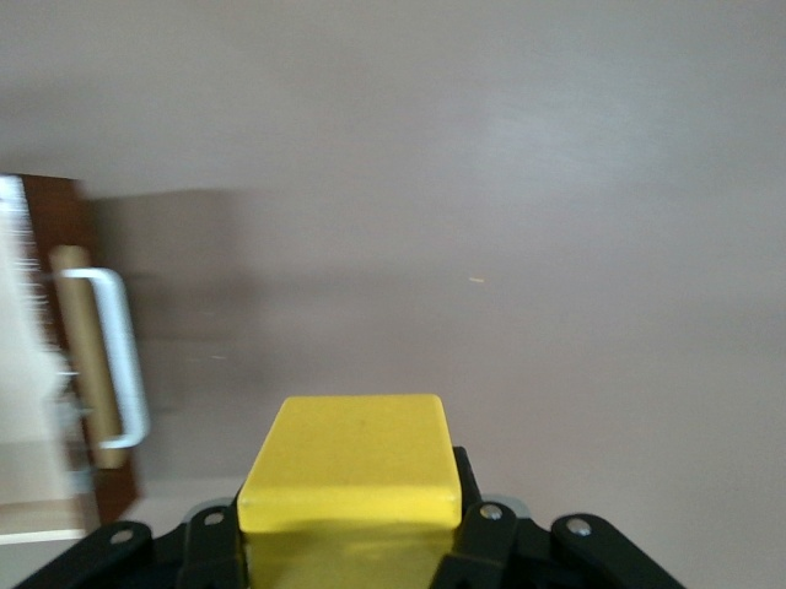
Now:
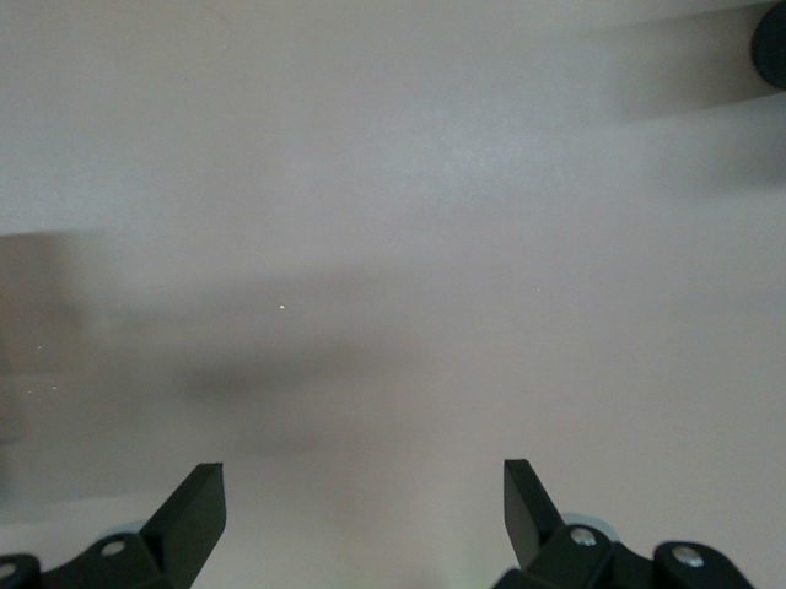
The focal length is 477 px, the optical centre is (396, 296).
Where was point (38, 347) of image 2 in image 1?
[202, 311]
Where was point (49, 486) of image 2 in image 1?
[201, 461]
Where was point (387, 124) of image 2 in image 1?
[619, 71]
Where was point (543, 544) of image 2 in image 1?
on the gripper
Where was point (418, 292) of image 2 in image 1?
[633, 267]
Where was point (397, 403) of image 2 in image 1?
[594, 392]
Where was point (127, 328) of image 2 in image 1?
[299, 294]
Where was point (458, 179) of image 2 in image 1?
[696, 138]
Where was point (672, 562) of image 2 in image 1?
on the gripper
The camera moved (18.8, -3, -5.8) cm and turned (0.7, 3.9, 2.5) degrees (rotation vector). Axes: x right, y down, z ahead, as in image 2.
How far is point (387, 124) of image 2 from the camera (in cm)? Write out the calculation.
In image 1: (619, 71)
Lens distortion: small
Without the rotation = (619, 71) rotated by (-0.7, -3.9, -2.5) degrees = (570, 76)
Parallax in x = 570 − 387 = 183 px
Pixels from centre = 570 − 396 = 174 px
Depth = (focal length × move right − pixels from centre × move ahead) ÷ parallax = (477 × 18.8 − 174 × (-5.8)) ÷ 183 = (8967.6 − (-1009.2)) ÷ 183 = 9976.8 ÷ 183 = 54.5 cm
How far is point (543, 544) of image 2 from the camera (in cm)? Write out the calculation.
In image 1: it moves with the camera, so can't triangulate
Estimated depth ≈ 11.9 cm
